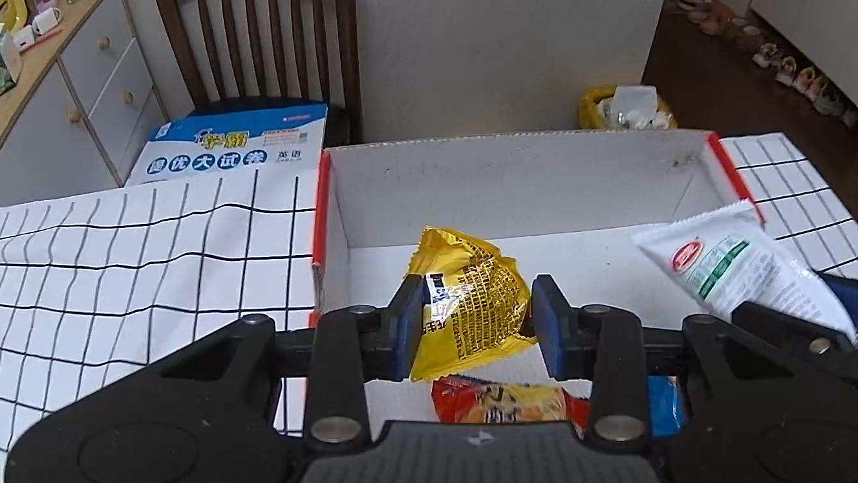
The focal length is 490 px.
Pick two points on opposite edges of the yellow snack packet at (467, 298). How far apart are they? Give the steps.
Actual span ≈ 4.1 cm
Edge pixels: (464, 233), (472, 368)
Span in the image = √((472 − 464)² + (368 − 233)²) = 135 px
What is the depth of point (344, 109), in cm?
99.5
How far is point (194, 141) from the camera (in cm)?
85.1
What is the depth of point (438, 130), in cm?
126.5
